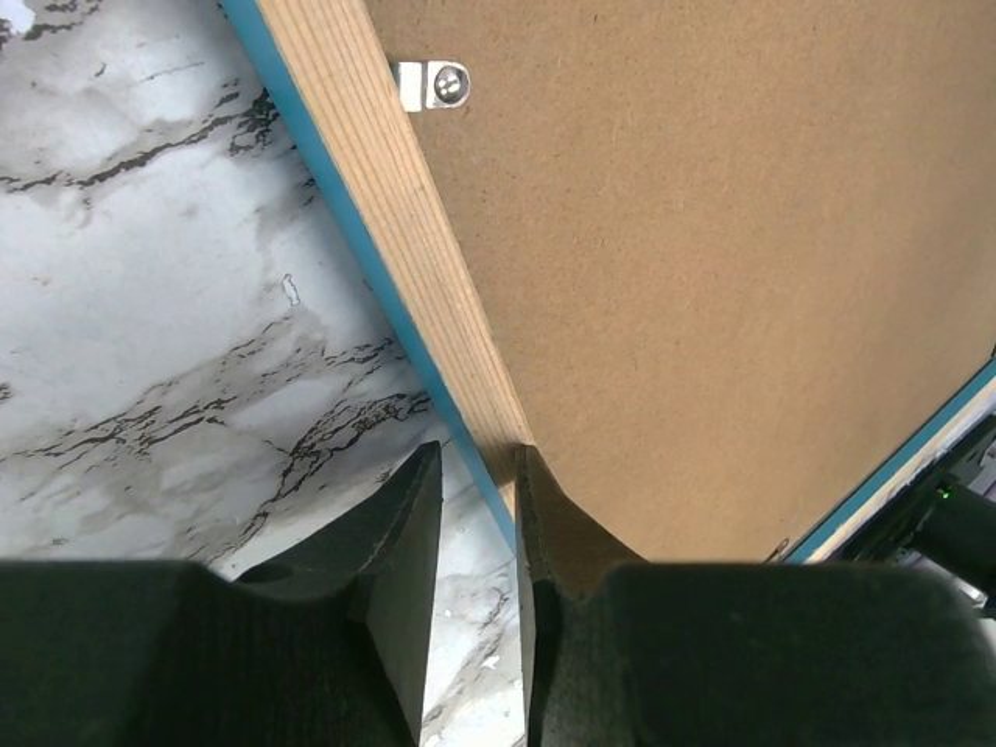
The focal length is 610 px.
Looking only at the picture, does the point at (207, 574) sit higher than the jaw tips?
No.
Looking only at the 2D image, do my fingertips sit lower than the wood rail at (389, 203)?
Yes.
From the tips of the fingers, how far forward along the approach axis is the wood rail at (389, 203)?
Close to 0.01 meters.
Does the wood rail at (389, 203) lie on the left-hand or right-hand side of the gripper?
Left, no doubt.
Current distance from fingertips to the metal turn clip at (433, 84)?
The fingertips are 0.08 meters from the metal turn clip at (433, 84).
